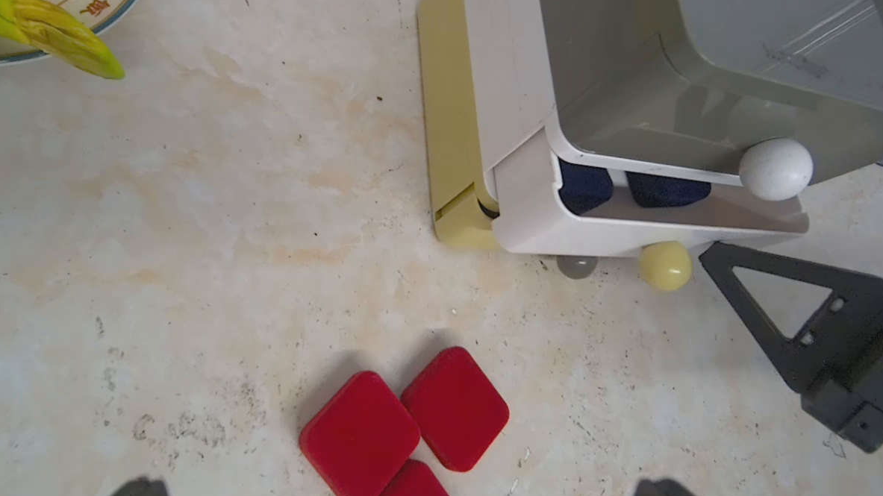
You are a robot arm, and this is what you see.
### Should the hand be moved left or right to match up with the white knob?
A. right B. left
A

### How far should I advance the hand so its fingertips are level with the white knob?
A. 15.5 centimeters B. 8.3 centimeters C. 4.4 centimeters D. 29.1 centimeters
A

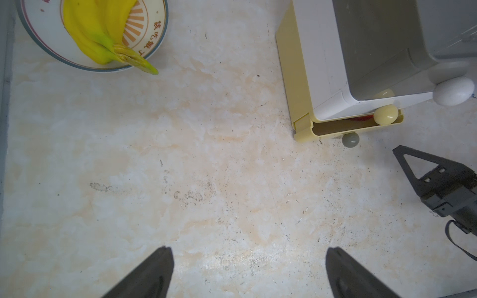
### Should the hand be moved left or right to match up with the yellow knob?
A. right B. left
A

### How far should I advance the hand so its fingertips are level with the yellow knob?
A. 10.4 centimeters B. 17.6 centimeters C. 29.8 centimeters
B

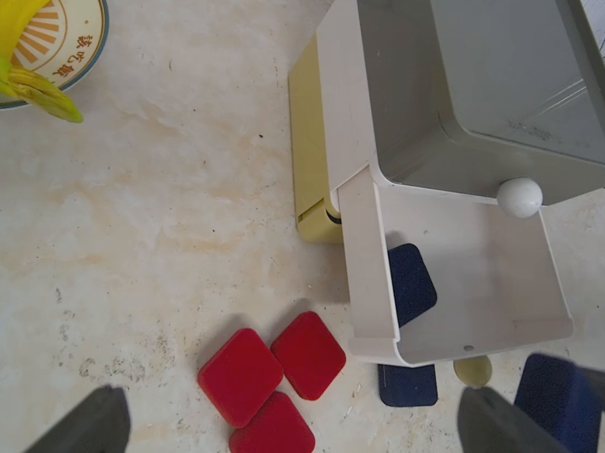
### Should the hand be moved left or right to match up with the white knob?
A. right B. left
A

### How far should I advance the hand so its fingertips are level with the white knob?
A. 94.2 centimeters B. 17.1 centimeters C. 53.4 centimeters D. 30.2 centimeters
B

